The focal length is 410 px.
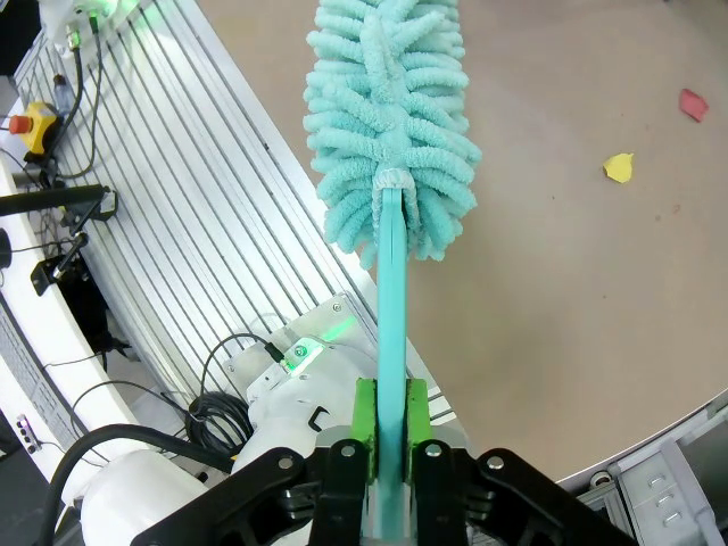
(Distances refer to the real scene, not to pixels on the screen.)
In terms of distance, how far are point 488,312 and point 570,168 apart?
14.9cm

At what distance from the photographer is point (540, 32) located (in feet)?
0.941

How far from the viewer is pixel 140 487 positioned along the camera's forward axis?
0.240 meters

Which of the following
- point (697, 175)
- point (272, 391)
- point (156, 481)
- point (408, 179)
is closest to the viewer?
point (408, 179)

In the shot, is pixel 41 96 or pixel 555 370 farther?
pixel 41 96

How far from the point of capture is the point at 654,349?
33.0 cm

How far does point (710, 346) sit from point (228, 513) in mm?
455

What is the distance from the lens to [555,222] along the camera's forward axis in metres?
0.329

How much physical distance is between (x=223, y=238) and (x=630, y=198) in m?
0.510

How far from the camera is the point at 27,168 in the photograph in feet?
1.973

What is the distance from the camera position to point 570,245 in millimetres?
330

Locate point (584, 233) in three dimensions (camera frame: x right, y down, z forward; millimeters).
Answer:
(196, -42, 325)

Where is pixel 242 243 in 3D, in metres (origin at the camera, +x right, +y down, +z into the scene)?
(-0.168, -0.053, 0.561)

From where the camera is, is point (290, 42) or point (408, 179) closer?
point (408, 179)

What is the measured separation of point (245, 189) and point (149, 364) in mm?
381

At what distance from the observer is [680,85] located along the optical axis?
0.859 ft

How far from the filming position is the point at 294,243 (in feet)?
1.779

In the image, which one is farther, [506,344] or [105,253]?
[105,253]

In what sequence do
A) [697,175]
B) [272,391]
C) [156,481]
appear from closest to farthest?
[156,481], [697,175], [272,391]

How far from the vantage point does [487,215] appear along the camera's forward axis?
34.3cm

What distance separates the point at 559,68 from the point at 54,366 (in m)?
0.878

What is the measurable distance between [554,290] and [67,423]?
856 millimetres

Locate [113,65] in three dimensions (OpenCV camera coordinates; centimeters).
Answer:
(-42.3, -36.8, 53.9)
